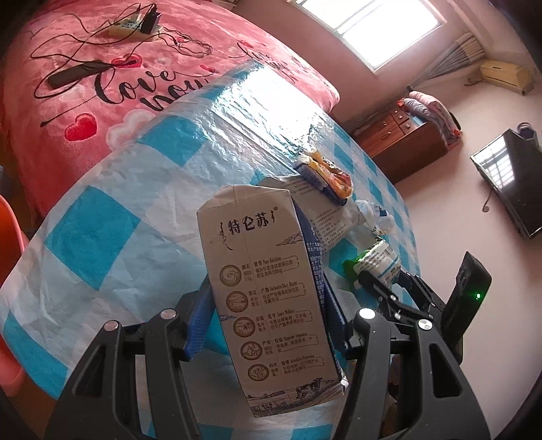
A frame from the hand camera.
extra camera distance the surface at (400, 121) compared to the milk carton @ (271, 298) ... 51.3 in
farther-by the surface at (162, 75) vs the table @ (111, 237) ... 8.4 in
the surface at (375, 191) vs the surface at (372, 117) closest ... The surface at (375, 191)
